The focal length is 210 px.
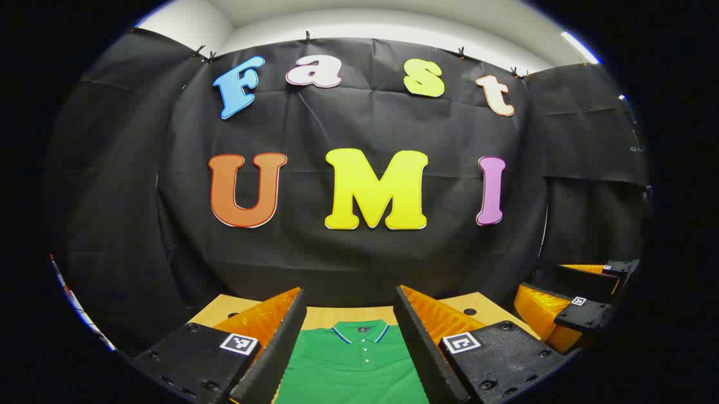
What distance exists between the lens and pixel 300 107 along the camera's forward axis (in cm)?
67.1

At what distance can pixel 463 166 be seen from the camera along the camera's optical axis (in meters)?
0.698

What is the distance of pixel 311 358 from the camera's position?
0.372 metres

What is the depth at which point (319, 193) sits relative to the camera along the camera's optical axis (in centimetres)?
66.4

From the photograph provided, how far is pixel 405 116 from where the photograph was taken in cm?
69.3

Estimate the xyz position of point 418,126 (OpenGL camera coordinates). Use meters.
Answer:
(0.218, 0.317, -0.694)

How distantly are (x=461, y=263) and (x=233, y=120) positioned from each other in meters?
1.092

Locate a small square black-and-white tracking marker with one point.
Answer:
(239, 343)

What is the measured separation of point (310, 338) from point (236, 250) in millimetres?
430

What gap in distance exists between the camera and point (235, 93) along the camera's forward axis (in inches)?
25.61

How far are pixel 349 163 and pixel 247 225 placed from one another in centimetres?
42.9

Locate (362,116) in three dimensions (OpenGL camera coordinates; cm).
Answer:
(1.2, 35.0, -68.4)

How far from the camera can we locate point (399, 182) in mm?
680

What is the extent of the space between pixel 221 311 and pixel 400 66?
4.219ft

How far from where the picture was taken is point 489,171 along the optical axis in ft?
2.271
